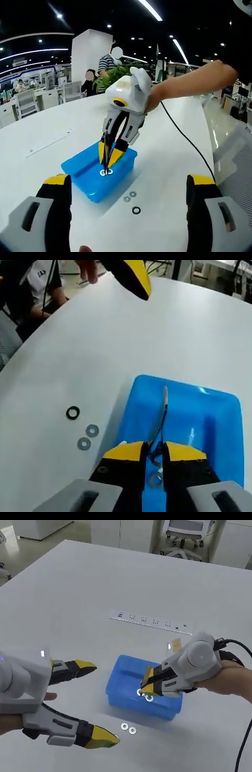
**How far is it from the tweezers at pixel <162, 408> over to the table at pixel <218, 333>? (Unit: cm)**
24.5 cm

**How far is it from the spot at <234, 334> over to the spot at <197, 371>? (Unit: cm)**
18.7 cm

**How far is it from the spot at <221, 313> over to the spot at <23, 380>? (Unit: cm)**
50.3 cm

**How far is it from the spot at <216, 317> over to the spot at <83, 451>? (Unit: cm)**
43.0 cm

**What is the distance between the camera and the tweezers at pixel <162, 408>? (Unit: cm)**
20.1 cm

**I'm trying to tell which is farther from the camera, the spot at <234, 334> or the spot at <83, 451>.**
The spot at <234, 334>

